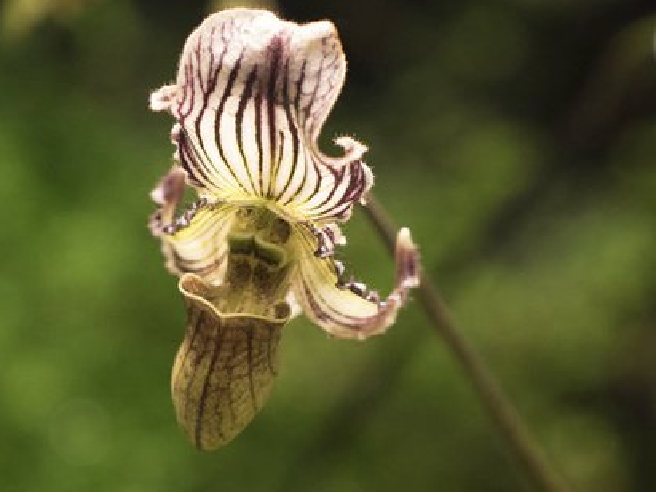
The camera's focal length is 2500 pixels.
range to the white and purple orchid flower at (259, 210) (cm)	47
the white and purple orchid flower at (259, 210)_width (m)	0.05
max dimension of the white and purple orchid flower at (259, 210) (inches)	3
